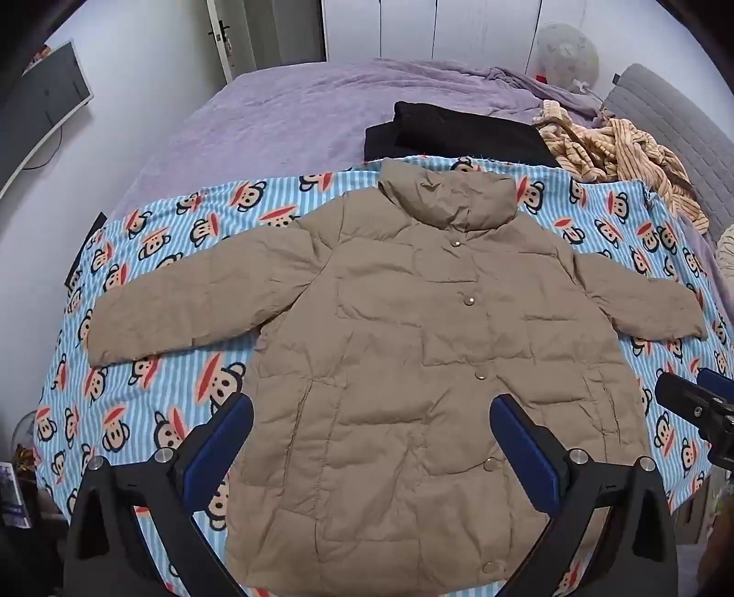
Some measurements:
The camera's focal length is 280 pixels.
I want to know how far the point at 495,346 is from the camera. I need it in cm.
32.8 centimetres

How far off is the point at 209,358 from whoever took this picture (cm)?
34.4 centimetres

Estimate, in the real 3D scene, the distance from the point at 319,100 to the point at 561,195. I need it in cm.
76.0 centimetres

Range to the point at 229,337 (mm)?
336 millimetres

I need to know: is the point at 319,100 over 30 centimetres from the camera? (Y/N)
Y

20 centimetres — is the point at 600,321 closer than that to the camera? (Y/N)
N

